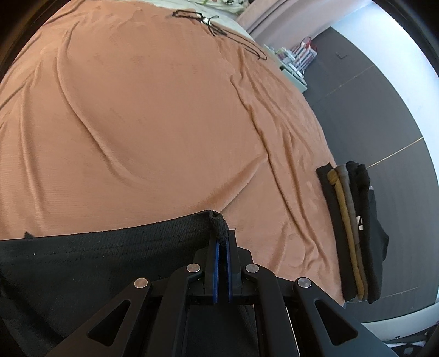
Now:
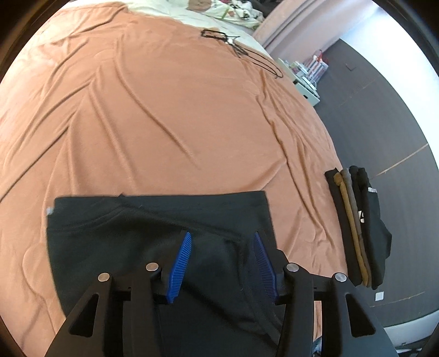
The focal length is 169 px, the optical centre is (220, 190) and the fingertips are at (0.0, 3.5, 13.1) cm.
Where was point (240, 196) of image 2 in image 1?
[183, 223]
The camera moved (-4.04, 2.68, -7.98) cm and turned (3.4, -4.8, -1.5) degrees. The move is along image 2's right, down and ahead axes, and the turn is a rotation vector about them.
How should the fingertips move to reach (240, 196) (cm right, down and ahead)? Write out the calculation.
Match in image 1: (183, 223)
Lens distortion: small
Without the rotation = (183, 223) rotated by (-3.4, 4.8, 1.5) degrees = (196, 232)
Parallax in x = 196 - 240 = -44 px
Pixels from centre = 196 - 220 = -24 px
Depth = (focal length * move right - pixels from centre * move ahead) / parallax = (169 * (-4.04) - (-24) * (-7.98)) / (-44) = (-682.76 - 191.52) / (-44) = -874.28 / (-44) = 19.9 cm
Right of the camera = (x - centre x) * depth / focal length = (240 - 220) * 19.9 / 169 = 2.4 cm
Down from the camera = (y - centre y) * depth / focal length = (196 - 190) * 19.9 / 169 = 0.7 cm
From the fingertips = (right, down, depth) - fingertips = (2.4, 0.7, 19.9) - (0.0, 3.5, 13.1) = (2.4, -2.8, 6.8) cm
Between the fingers? no
